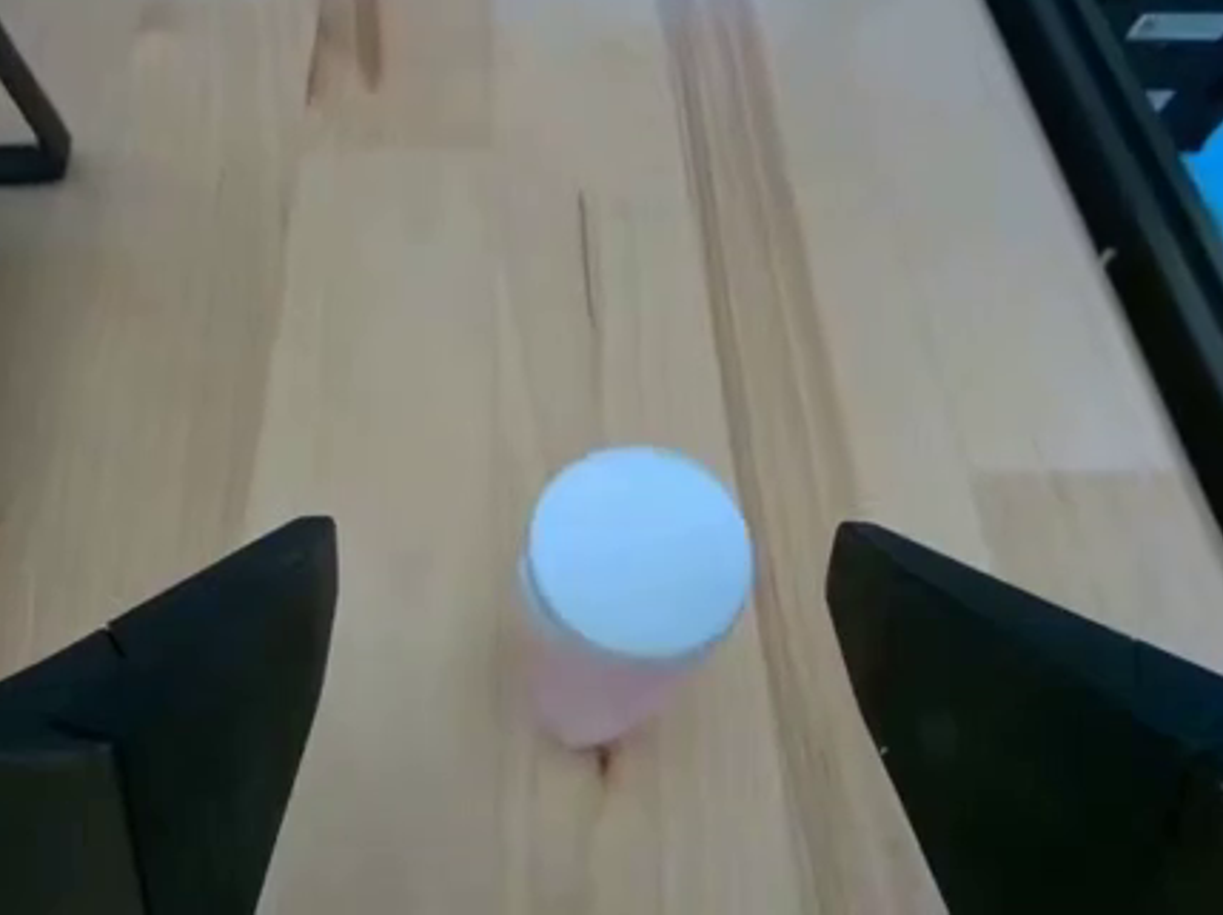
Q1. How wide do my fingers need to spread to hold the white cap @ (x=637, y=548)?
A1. 26 millimeters

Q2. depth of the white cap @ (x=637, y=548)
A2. 109 millimeters

